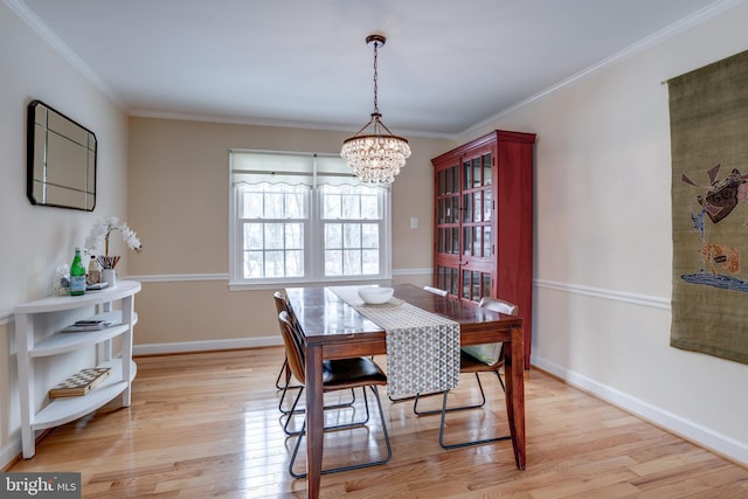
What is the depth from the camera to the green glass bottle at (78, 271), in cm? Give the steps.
Opposite edges: (77, 247), (77, 295)
Actual size across the line of sight ~ 30.4 cm
Size in pixels = 295 - 247 = 48 px
Focal length ~ 380 px
Distance from the camera = focal length * actual size / size in pixels = 380 * 30.4 / 48 = 240.7 cm
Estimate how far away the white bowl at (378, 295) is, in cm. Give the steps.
Opposite edges: (358, 293), (393, 293)
Actual size across the line of sight ~ 22.7 cm
Size in pixels = 393 - 358 = 35 px
Distance from the camera = focal length * actual size / size in pixels = 380 * 22.7 / 35 = 246.5 cm
